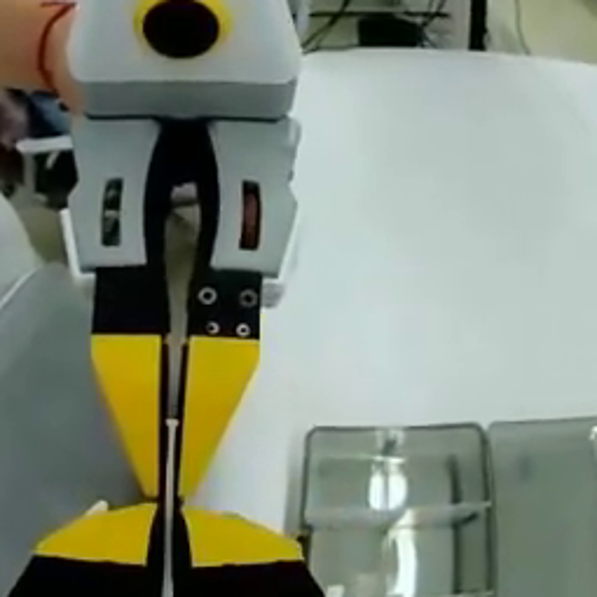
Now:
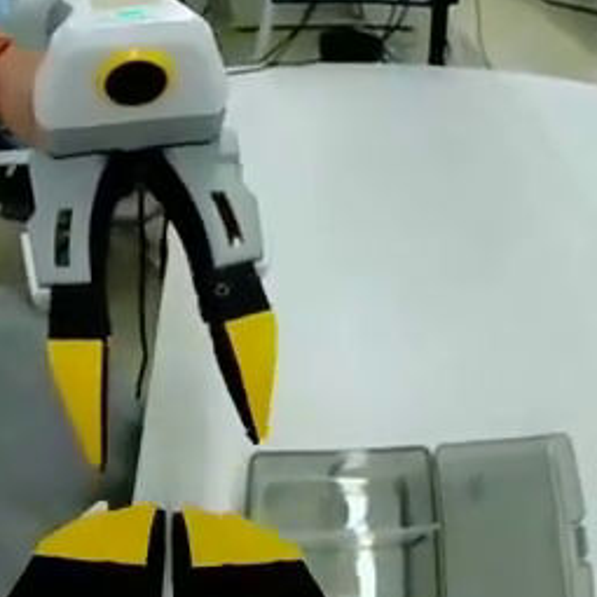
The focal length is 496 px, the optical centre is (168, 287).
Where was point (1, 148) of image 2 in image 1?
[47, 135]
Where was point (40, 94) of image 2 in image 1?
moved
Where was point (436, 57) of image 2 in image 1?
[476, 42]
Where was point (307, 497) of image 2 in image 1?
[358, 475]
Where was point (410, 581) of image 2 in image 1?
[460, 559]
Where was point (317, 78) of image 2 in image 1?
[359, 61]
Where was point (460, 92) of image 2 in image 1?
[499, 76]
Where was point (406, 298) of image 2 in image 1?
[454, 278]
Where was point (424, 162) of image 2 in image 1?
[469, 146]
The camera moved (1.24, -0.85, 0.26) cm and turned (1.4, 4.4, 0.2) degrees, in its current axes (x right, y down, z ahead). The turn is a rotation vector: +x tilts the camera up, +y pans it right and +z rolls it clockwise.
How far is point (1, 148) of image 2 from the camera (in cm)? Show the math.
In image 1: (47, 135)
Lens distortion: too large to triangulate
Depth: about 99.8 cm
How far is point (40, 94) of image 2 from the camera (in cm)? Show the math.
In image 1: it moved, so can't triangulate
Depth: about 17.1 cm
